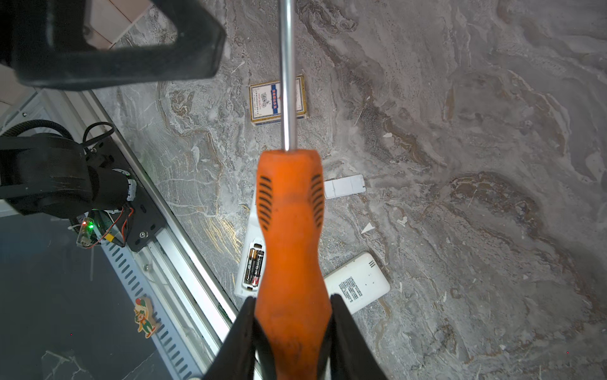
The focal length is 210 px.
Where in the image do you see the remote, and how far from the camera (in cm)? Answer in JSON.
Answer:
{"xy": [242, 285], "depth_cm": 30.1}

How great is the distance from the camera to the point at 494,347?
26.4cm

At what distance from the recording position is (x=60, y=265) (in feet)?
1.228

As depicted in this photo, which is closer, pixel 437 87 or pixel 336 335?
pixel 336 335

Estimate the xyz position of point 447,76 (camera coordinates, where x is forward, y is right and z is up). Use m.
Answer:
(0.312, 0.233, 0.153)

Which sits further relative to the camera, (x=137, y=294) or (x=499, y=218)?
(x=137, y=294)

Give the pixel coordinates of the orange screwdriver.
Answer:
(291,214)

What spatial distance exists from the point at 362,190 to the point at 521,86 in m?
0.257

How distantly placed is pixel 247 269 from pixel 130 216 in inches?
8.57

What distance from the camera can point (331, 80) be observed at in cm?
33.9

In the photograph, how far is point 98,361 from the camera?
34.0 cm

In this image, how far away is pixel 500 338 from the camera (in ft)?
0.866

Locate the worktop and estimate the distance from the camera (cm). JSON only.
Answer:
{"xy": [459, 197], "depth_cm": 29.0}

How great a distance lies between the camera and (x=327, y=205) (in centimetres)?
31.7

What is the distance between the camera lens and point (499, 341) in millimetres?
264

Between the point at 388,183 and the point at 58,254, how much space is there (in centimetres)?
57.2

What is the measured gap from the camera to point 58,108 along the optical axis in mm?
418

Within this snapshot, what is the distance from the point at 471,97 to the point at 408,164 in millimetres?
126

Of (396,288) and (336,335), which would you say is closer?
(336,335)

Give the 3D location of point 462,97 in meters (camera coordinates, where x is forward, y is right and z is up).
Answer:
(0.305, 0.249, 0.120)
